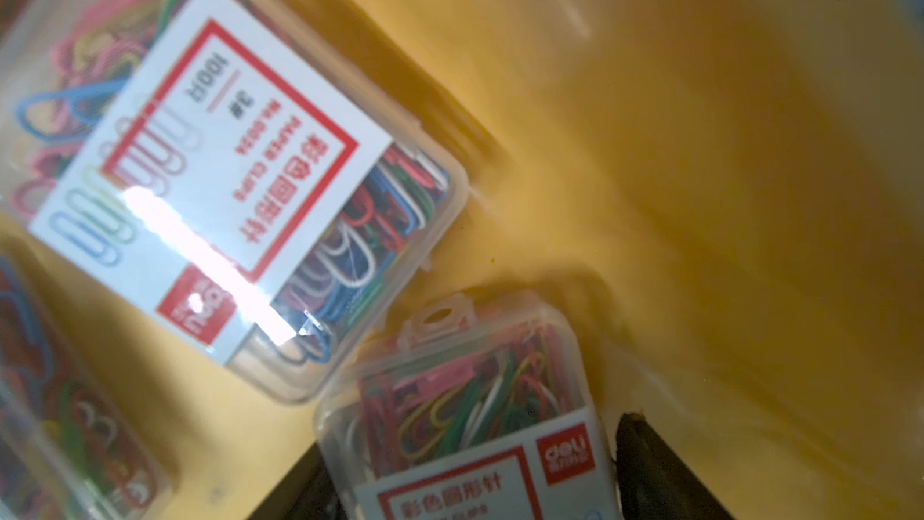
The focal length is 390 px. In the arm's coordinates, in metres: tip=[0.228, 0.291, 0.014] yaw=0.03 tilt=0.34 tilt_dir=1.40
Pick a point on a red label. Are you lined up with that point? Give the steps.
Red label: pixel (566, 455)
Where the gripper would land: (482, 440)
Error right in the image ≈ 0.014 m
Error up in the image ≈ 0.012 m (measured in the arm's xy plane; from this camera angle, the point appears below the landing spot)
Image right, in the arm's axes = (cos(yaw), sin(yaw)) = (cos(0.03), sin(0.03)) = (1.000, 0.030)
Image up, in the arm's axes = (-sin(yaw), cos(yaw)) = (-0.030, 1.000)
Move = error right * image right + error up * image up = 0.014 * (1.000, 0.030) + 0.012 * (-0.030, 1.000) = (0.014, 0.012) m
Target = tip + move = (0.228, 0.291) + (0.014, 0.012) = (0.242, 0.303) m
Distance to move = sqrt(0.014^2 + 0.012^2) = 0.018 m
Lined up (within 0.02 m)? 0.018 < 0.02, so yes
